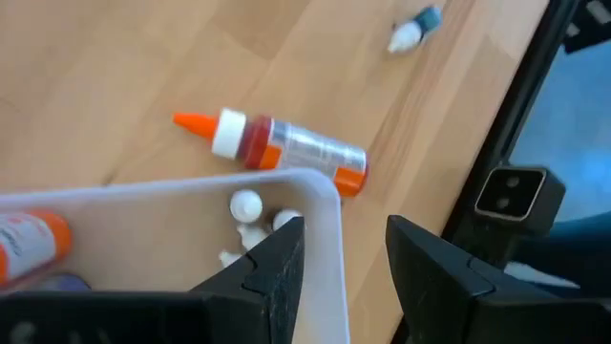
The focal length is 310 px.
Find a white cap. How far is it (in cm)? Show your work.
Location: (246, 204)
Endpoints: (246, 189), (246, 223)
Size in the image = 223 − 189 = 34 px
Actual size ≈ 1.8 cm
Depth = focal length × actual size ÷ size in the image = 310 × 1.8 ÷ 34 = 16.4 cm
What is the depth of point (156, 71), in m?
0.191
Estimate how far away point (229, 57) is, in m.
0.205
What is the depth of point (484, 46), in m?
0.272
